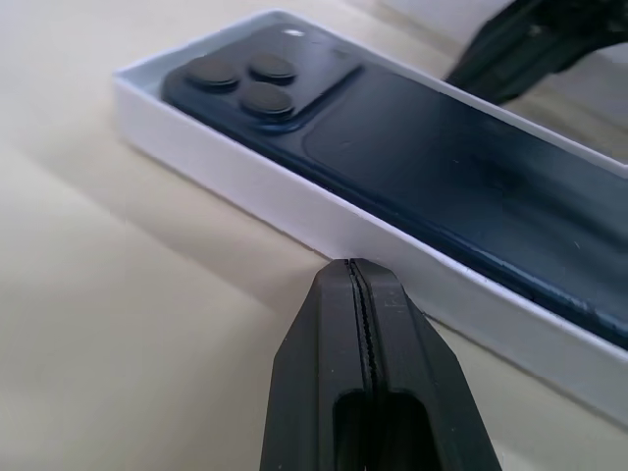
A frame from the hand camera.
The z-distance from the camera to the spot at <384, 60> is 14.7 cm.
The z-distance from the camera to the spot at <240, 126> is 9.9 cm.
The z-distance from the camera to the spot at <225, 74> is 10.9 cm.
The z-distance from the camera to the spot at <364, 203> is 9.1 cm.
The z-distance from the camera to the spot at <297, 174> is 9.5 cm.
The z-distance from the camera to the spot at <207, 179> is 10.4 cm.
